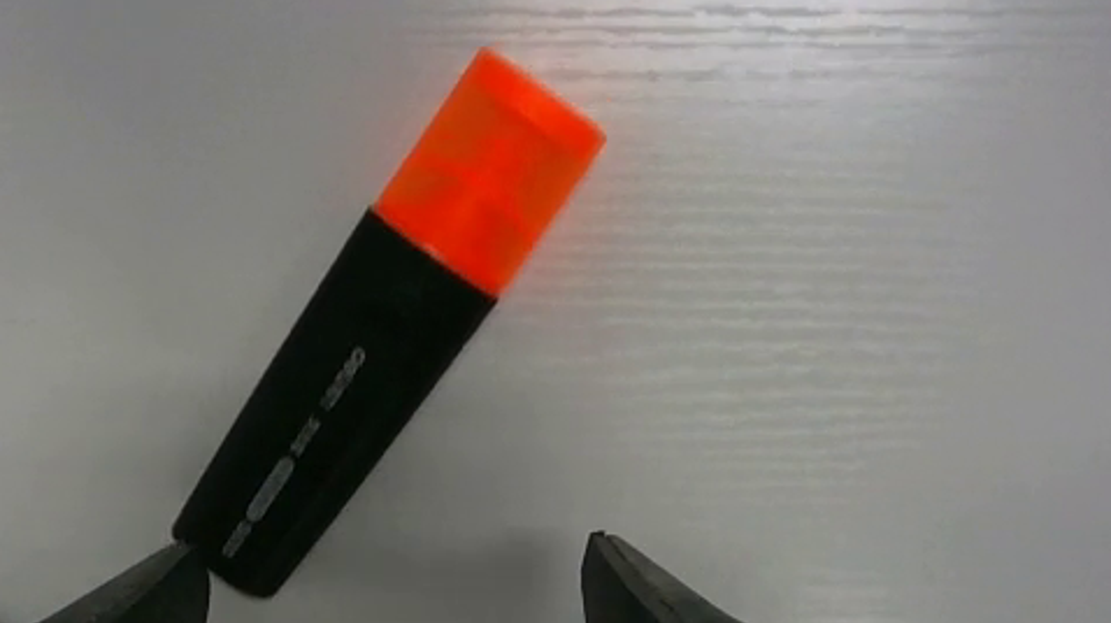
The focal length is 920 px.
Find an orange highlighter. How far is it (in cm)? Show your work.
Location: (463, 210)
Edges: (319, 287), (443, 374)
Size in the image = √((443 − 319)² + (374 − 287)²) = 151 px
True size ≈ 2.7 cm
Distance from the camera = focal length × true size ÷ size in the image = 920 × 2.7 ÷ 151 = 16.5 cm
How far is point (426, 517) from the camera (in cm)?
18.1
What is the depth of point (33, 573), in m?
0.190
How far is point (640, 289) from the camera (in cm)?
17.0
